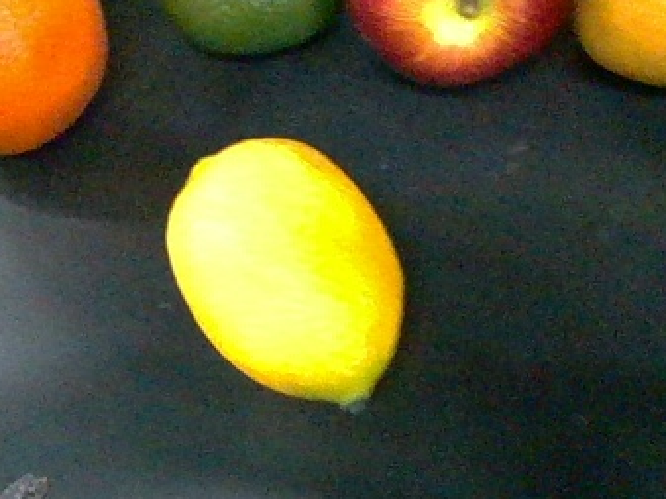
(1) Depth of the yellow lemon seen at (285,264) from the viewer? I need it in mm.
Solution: Roughly 223 millimeters from the viewpoint.
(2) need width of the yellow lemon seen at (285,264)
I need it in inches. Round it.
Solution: About 3 inches across.
